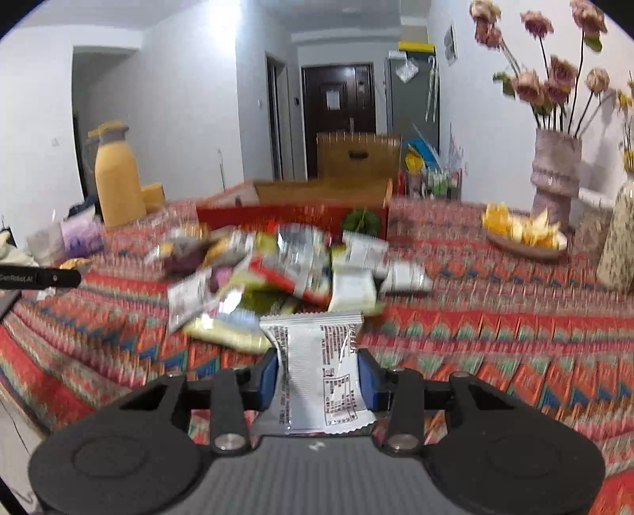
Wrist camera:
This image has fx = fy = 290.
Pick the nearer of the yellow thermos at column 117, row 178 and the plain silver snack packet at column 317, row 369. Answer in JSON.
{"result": "plain silver snack packet"}
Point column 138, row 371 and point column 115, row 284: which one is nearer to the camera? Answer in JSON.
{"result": "point column 138, row 371"}
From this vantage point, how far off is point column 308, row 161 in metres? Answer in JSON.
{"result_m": 4.75}
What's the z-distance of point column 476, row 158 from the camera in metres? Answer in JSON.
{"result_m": 1.47}
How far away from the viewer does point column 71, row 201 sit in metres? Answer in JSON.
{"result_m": 2.02}
